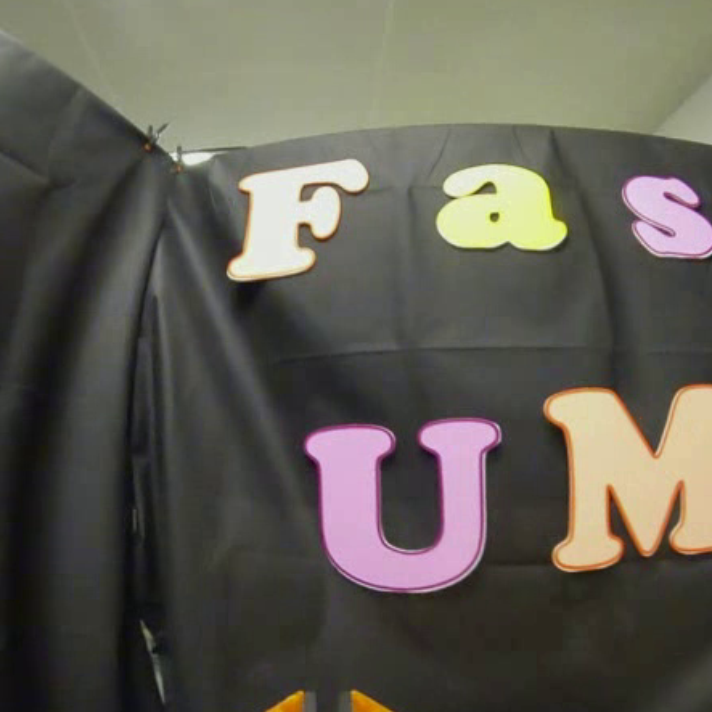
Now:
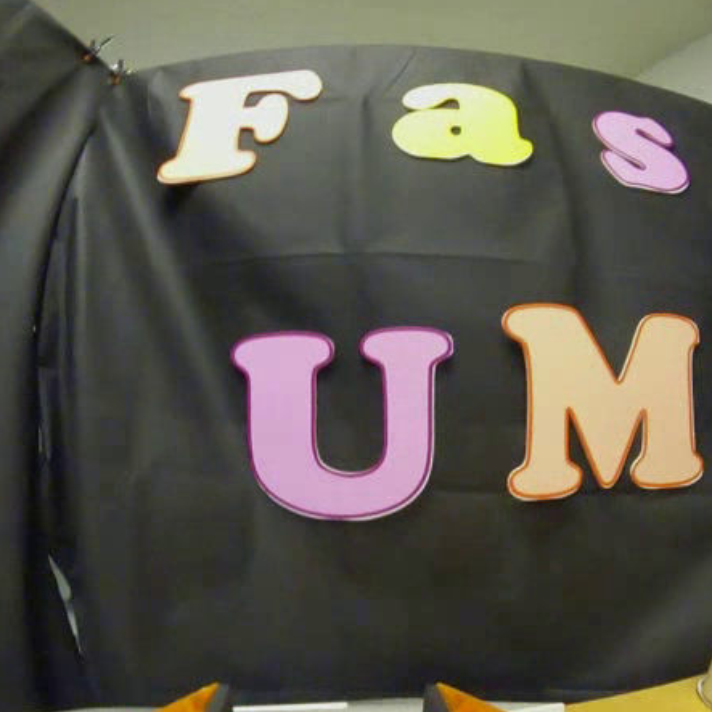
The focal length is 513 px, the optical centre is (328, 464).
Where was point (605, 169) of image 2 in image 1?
[636, 241]
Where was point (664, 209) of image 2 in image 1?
[696, 275]
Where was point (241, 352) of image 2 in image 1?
[312, 444]
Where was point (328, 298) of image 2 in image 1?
[387, 392]
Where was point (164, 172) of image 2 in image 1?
[233, 270]
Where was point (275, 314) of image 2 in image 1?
[341, 407]
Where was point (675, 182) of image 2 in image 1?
[705, 245]
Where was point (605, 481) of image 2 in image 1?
[645, 550]
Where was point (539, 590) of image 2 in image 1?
[585, 650]
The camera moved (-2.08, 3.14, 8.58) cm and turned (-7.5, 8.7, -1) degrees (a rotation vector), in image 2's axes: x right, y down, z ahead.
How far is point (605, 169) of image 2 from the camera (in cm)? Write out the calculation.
Match in image 1: (636, 241)
Lens distortion: too large to triangulate
Estimated depth ≈ 61.1 cm
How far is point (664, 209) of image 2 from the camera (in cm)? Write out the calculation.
Match in image 1: (696, 275)
Lens distortion: too large to triangulate
Estimated depth ≈ 60.8 cm
